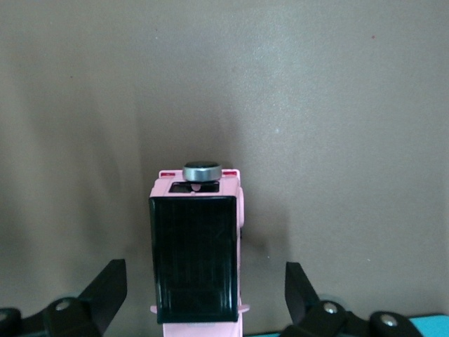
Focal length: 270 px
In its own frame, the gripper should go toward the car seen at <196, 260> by 4 mm to the left and 18 mm up.
